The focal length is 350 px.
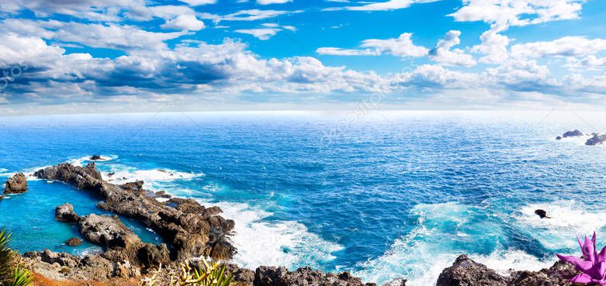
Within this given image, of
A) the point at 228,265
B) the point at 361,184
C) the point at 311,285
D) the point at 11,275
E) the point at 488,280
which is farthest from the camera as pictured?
the point at 361,184

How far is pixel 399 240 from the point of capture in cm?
3107

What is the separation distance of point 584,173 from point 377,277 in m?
53.3

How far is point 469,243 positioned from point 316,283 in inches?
685

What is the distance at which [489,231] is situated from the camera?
3122 centimetres

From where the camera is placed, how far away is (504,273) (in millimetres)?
22289

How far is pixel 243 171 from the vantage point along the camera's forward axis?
215ft

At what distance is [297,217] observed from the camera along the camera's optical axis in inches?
1536

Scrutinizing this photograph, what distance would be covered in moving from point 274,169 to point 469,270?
48.5m

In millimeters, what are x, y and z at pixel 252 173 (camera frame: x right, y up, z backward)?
(-8892, -5566, -63834)

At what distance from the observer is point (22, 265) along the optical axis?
11.4m

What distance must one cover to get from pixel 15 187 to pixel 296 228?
144 feet

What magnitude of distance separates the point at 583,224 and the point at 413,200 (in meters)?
17.4

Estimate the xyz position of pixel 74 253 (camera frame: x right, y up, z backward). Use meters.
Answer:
(-19.93, -9.78, -32.10)

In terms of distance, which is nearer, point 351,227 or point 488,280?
point 488,280

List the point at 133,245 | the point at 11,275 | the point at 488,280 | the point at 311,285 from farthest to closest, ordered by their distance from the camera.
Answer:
1. the point at 133,245
2. the point at 488,280
3. the point at 311,285
4. the point at 11,275

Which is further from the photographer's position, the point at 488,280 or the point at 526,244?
the point at 526,244

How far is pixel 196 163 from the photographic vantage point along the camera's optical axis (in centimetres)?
7706

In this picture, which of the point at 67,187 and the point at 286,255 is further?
the point at 67,187

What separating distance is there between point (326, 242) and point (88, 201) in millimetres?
34516

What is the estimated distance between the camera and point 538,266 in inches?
954

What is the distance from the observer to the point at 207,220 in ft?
123

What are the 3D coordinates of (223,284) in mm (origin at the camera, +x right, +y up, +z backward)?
(-3175, -5719, -14316)
